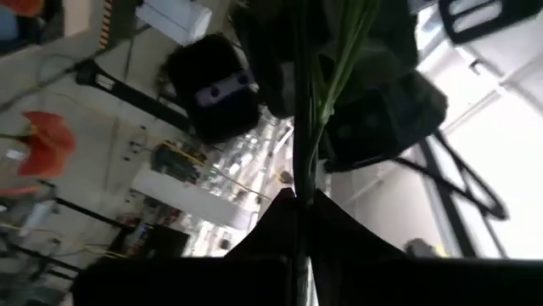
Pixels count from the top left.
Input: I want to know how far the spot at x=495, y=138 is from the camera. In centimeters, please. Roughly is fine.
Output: I'd say 182 centimeters.
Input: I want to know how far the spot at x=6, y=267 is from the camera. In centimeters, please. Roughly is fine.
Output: I'd say 232 centimeters.
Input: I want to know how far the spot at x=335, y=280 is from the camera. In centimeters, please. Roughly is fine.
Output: I'd say 6 centimeters.
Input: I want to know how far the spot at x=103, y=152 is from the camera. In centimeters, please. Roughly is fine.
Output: I'd say 358 centimeters.
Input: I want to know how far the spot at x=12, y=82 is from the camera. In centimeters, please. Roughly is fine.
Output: I'd say 166 centimeters.
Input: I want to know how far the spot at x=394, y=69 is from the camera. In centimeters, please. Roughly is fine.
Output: I'd say 14 centimeters.
